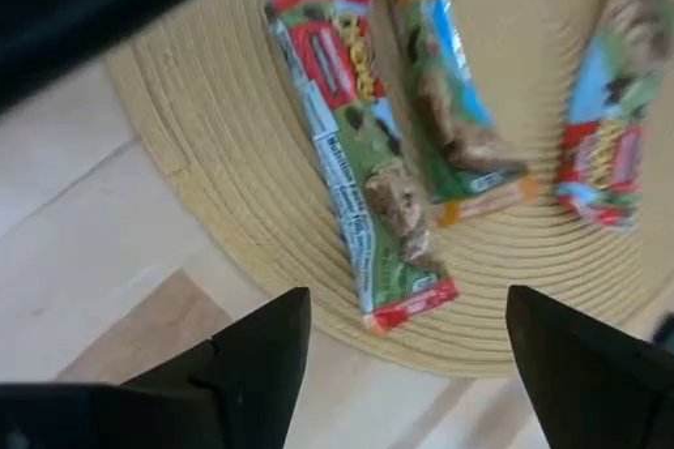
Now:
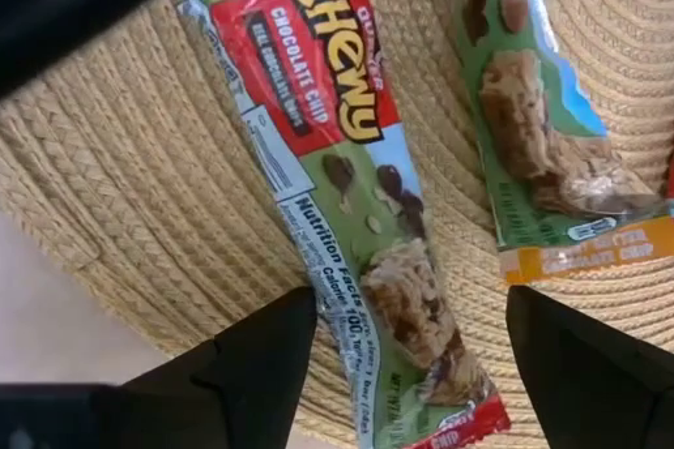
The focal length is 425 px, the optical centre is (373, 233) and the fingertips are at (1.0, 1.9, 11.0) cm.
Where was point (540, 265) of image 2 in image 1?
[458, 213]
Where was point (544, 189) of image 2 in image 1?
[453, 154]
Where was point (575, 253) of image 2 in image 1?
[479, 203]
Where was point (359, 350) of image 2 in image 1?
[361, 242]
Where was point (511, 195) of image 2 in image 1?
[436, 159]
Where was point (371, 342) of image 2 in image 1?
[369, 234]
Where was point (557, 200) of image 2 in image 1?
[460, 160]
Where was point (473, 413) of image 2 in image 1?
[434, 288]
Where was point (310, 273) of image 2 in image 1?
[331, 192]
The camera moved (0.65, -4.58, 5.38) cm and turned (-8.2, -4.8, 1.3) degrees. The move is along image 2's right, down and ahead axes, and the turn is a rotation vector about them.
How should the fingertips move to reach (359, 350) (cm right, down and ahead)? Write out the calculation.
Same point in image 1: (361, 242)
Lens distortion: small
Corrected for the turn = (361, 242) rotated by (8.2, 4.8, -1.3) degrees = (396, 181)
Disparity in y = 181 - 350 = -169 px
Pixels from centre = 181 - 233 = -52 px
Depth = (focal length · move down - pixels from centre · move ahead) / disparity = (425 · (-4.58) - (-52) · 5.38) / (-169) = (-1946.5 - (-279.76)) / (-169) = -1666.74 / (-169) = 9.9 cm
Right of the camera = (x - centre x) · depth / focal length = (359 - 373) · 9.9 / 425 = -0.3 cm
Down from the camera = (y - centre y) · depth / focal length = (350 - 233) · 9.9 / 425 = 2.7 cm
From the fingertips = (right, down, depth) - fingertips = (-0.3, 2.7, 9.9) - (1.0, 1.9, 11.0) = (-1.3, 0.8, -1.1) cm
Between the fingers? yes
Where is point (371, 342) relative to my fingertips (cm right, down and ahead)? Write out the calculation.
Same point in image 1: (369, 234)
Lens distortion: small
Corrected for the turn = (369, 234) rotated by (8.2, 4.8, -1.3) degrees = (404, 172)
Disparity in y = 172 - 342 = -170 px
Pixels from centre = 172 - 233 = -61 px
Depth = (focal length · move down - pixels from centre · move ahead) / disparity = (425 · (-4.58) - (-61) · 5.38) / (-170) = (-1946.5 - (-328.18)) / (-170) = -1618.32 / (-170) = 9.5 cm
Right of the camera = (x - centre x) · depth / focal length = (371 - 373) · 9.5 / 425 = 0.0 cm
Down from the camera = (y - centre y) · depth / focal length = (342 - 233) · 9.5 / 425 = 2.4 cm
From the fingertips = (right, down, depth) - fingertips = (0.0, 2.4, 9.5) - (1.0, 1.9, 11.0) = (-1.0, 0.5, -1.5) cm
Between the fingers? yes
